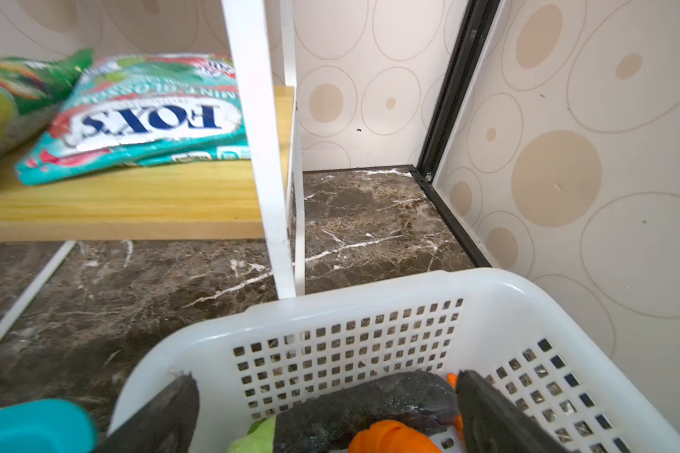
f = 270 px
**Would the shelf rack located at (133, 206) be cut away before the middle if you cropped the photo bit by bit from its right side?**
No.

**A person stands in front of the camera, facing it. Which of their hands, left or right, is farther from the shelf rack located at (133, 206)?**
Left.

